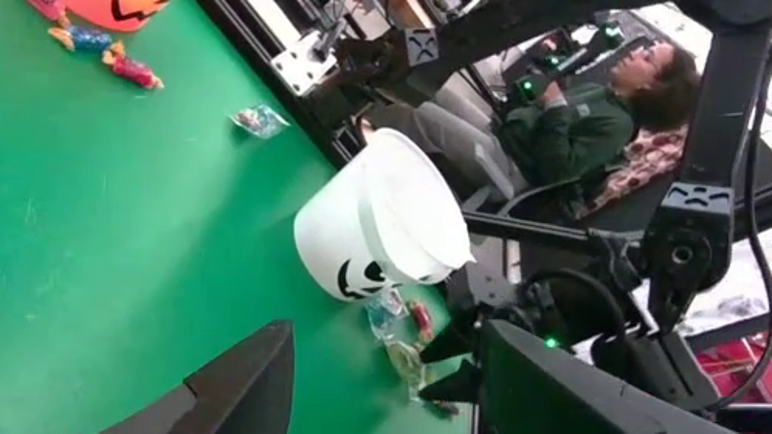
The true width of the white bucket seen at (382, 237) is 11.8 cm.
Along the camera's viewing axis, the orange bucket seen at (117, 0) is 39.1 cm out.
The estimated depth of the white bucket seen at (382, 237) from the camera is 41.3 cm.
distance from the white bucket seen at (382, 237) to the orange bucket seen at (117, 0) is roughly 28.1 cm
